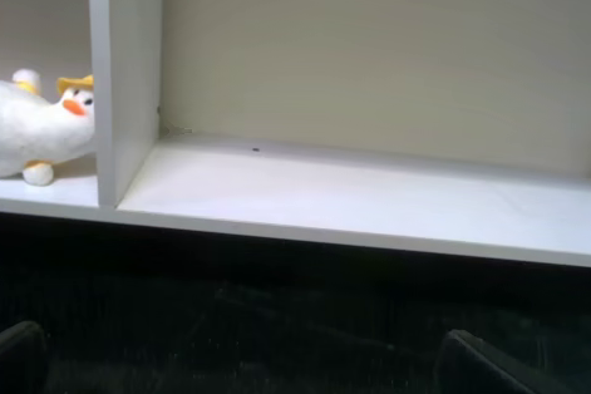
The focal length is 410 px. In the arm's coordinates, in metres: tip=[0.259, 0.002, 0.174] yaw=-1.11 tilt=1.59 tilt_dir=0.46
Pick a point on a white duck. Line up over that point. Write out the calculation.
White duck: at (20, 133)
Spot straight below the gripper: below the image
Error right in the image ~ -0.163 m
Error up in the image ~ 0.215 m
Image right, in the arm's axes = (cos(yaw), sin(yaw)) = (cos(-1.11), sin(-1.11)) = (0.445, -0.896)
Image up, in the arm's axes = (-sin(yaw), cos(yaw)) = (0.896, 0.445)
Move = error right * image right + error up * image up = -0.163 * (0.445, -0.896) + 0.215 * (0.896, 0.445) = (0.120, 0.242) m
New position = tip + move = (0.259, 0.002) + (0.120, 0.242) = (0.379, 0.244) m
Length of the move = sqrt(0.120**2 + 0.242**2) = 0.270 m
Lined up already (within 0.02 m)? 0.270 >= 0.02, so no
